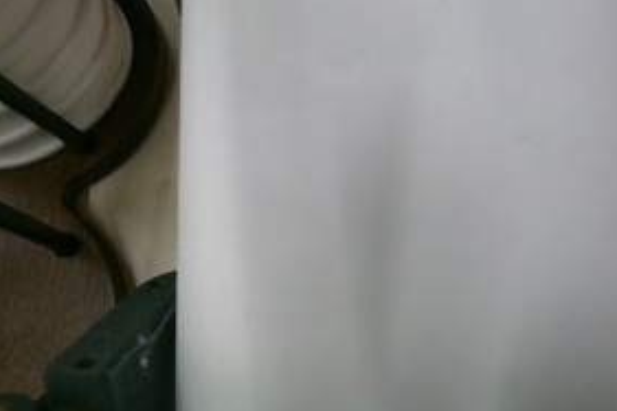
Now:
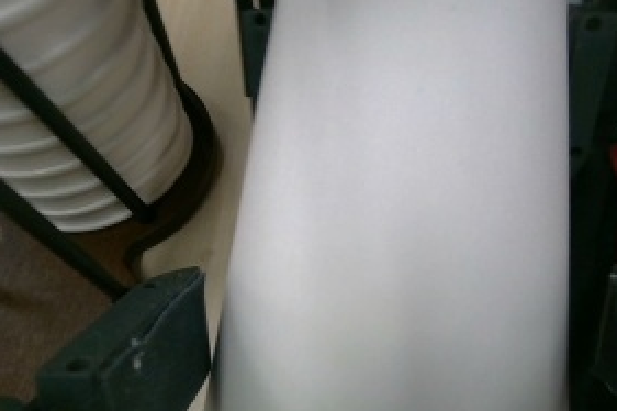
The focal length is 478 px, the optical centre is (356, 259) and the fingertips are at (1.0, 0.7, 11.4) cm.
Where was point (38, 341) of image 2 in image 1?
out of view
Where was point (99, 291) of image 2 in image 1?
[38, 243]
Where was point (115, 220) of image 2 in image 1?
[43, 153]
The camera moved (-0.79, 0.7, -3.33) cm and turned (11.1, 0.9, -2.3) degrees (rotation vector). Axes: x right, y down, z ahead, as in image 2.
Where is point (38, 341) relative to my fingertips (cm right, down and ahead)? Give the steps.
Same point in image 1: out of view, so can't triangulate
Depth ≈ 18.4 cm
Right of the camera ≈ -12.4 cm
Down from the camera ≈ 3.2 cm
Offset = (right, down, depth) - fingertips = (-12.4, 3.2, 18.4) - (1.0, 0.7, 11.4) = (-13.4, 2.5, 7.0) cm
Is that point where the fingertips would close? no
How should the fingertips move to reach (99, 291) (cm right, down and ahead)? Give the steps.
Same point in image 1: (38, 243)
Lens distortion: small
Without the rotation = (38, 243) rotated by (-11.1, -0.9, 2.3) degrees = (23, 323)
Shift in x = 23 - 99 = -76 px
Pixels from centre = 23 - 356 = -333 px
Depth = (focal length · move right - pixels from centre · move ahead) / shift = (478 · (-0.79) - (-333) · (-3.33)) / (-76) = (-377.62 - 1108.89) / (-76) = -1486.51 / (-76) = 19.6 cm
Right of the camera = (x - centre x) · depth / focal length = (99 - 356) · 19.6 / 478 = -10.5 cm
Down from the camera = (y - centre y) · depth / focal length = (291 - 259) · 19.6 / 478 = 1.3 cm
Offset = (right, down, depth) - fingertips = (-10.5, 1.3, 19.6) - (1.0, 0.7, 11.4) = (-11.5, 0.6, 8.2) cm
Is that point where the fingertips would close? no
